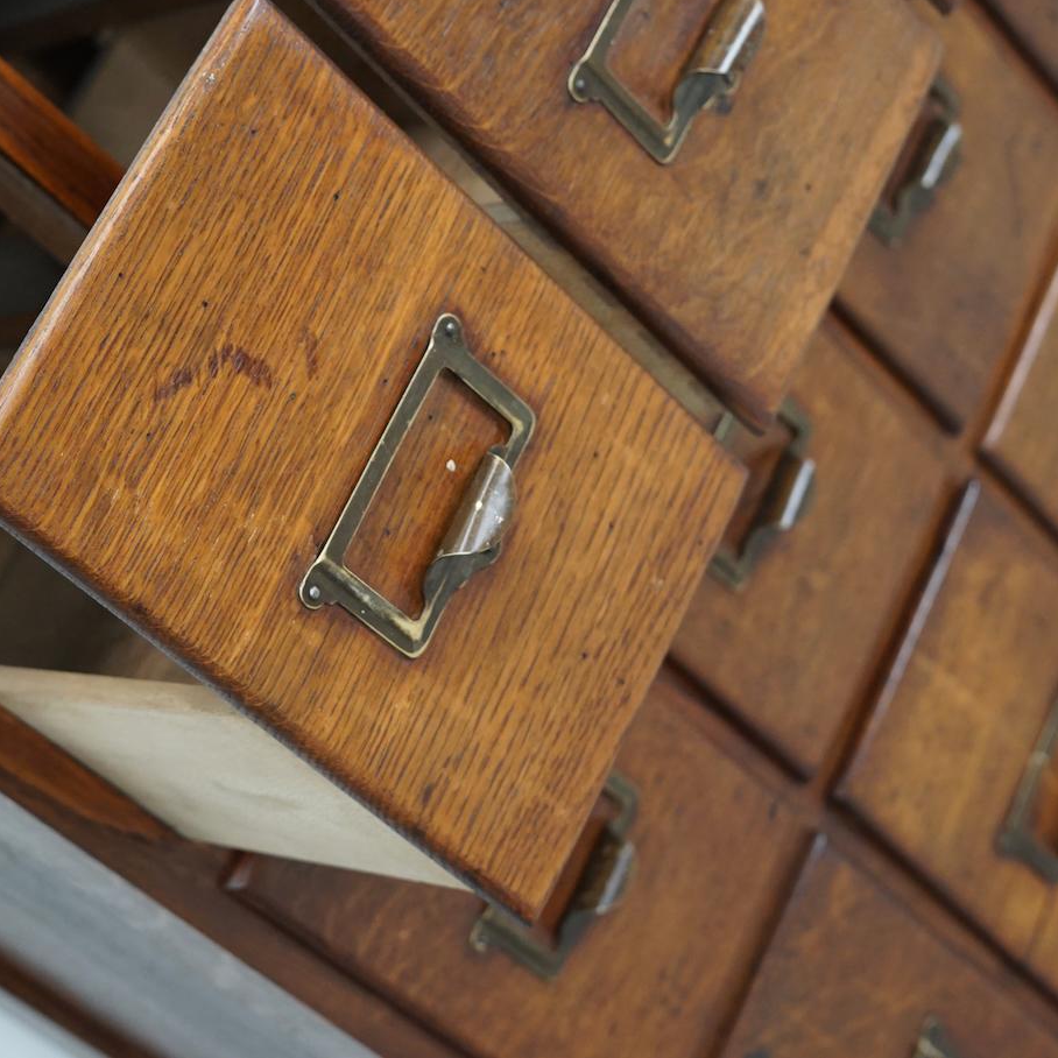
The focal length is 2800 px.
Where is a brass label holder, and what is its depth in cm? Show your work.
Position in the image: (468, 520)
Opposite edges: (374, 630), (485, 365)
Apparent size = sqrt((485 - 374)^2 + (630 - 365)^2) = 287 px
Physical size: about 7.3 cm
Distance = focal length * physical size / apparent size = 2800 * 7.3 / 287 = 71.2 cm
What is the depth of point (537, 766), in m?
0.742
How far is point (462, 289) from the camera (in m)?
0.728
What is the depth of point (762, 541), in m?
1.007
